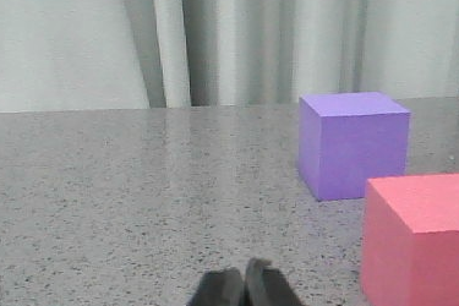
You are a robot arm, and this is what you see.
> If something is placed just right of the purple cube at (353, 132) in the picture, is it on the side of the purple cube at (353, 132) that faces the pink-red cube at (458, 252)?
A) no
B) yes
B
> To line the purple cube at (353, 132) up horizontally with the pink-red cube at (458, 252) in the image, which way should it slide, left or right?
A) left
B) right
B
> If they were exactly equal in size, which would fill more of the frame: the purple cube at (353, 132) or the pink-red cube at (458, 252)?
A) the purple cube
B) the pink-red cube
B
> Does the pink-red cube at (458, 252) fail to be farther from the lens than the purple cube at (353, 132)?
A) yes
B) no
A
